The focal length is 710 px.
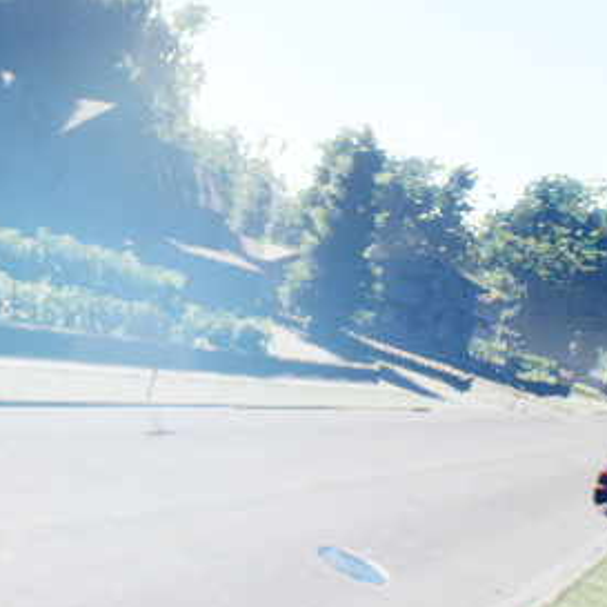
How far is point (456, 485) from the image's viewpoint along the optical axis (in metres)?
21.0

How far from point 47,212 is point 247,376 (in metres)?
18.6

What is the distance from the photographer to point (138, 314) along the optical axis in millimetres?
23905

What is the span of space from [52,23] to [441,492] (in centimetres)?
5466

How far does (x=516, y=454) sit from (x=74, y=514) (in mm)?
22713

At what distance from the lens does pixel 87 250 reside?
26.0 m

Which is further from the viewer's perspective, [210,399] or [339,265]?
[339,265]

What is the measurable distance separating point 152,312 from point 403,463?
339 inches

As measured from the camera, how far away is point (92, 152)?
4322 centimetres

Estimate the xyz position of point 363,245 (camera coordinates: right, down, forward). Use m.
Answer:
(3.93, -4.48, 53.78)

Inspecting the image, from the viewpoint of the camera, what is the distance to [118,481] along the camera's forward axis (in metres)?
12.1

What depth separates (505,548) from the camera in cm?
1677

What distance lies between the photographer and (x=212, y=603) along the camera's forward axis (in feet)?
30.8

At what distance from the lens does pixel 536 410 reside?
52403 mm

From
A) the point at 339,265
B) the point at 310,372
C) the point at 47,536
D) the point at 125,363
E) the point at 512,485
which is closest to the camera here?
the point at 47,536

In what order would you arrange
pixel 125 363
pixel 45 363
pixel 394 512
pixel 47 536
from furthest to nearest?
pixel 125 363
pixel 45 363
pixel 394 512
pixel 47 536

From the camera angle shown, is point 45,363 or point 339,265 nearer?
point 45,363

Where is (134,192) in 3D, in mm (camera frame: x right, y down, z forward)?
(-11779, -7677, 47489)

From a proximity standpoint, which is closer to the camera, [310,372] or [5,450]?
[5,450]

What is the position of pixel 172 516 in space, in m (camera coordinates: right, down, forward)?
(-2.14, 3.26, 11.54)

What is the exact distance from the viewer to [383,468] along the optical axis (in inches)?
788

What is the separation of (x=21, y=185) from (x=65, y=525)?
1337 inches

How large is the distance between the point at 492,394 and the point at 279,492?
131 ft
